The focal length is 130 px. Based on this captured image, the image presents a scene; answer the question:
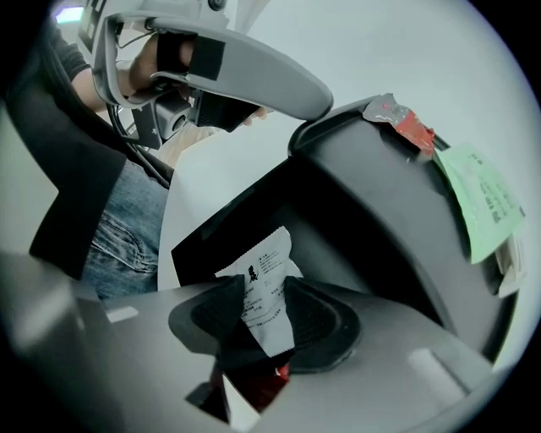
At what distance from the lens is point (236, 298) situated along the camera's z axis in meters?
0.09

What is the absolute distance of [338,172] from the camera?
0.07 meters

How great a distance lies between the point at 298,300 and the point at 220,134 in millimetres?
332

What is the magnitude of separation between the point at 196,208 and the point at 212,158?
109 mm

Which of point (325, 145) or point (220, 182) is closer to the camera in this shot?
point (325, 145)

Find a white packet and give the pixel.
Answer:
(263,279)

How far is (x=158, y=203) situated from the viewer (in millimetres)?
188

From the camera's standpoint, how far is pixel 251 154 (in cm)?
20.1

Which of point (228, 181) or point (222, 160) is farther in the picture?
point (222, 160)

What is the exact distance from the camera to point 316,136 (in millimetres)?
77

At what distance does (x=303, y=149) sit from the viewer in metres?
0.08

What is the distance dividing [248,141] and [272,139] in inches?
1.89

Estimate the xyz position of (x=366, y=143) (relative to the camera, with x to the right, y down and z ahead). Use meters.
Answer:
(0.069, -0.049, 0.069)

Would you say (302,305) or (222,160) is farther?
(222,160)

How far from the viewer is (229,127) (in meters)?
0.10

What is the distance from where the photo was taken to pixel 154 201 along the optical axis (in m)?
0.18

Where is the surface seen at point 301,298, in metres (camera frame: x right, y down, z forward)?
(0.022, 0.055, 0.072)

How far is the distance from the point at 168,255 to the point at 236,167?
0.575 ft
